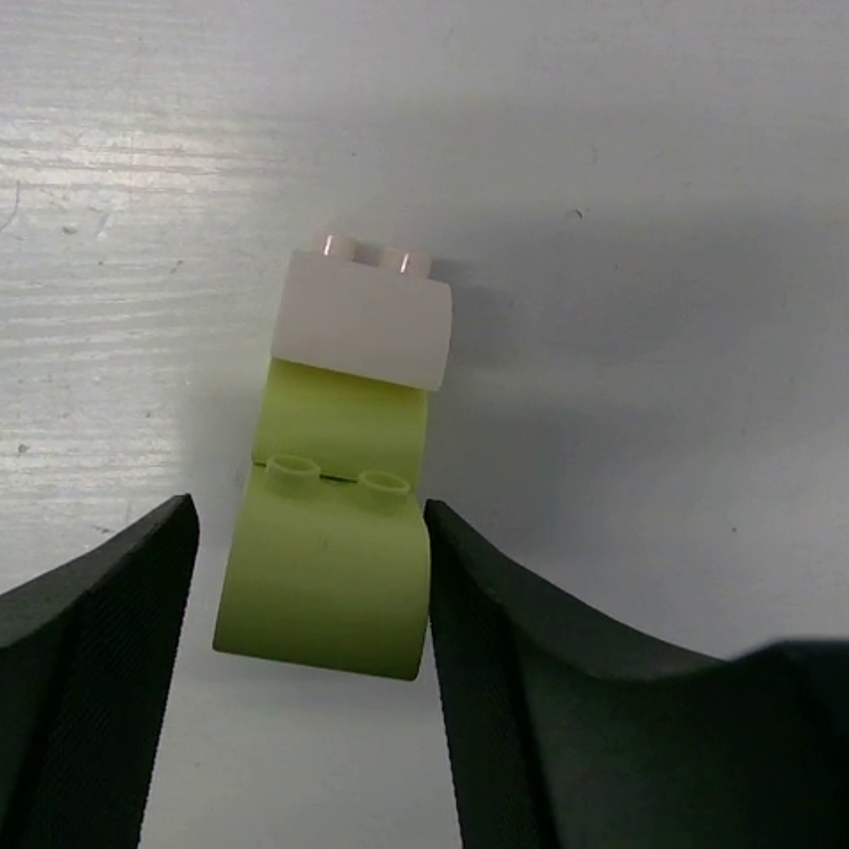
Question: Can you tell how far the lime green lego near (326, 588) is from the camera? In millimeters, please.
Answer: The depth is 109 millimeters.

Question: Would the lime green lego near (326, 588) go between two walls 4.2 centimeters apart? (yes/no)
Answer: Yes

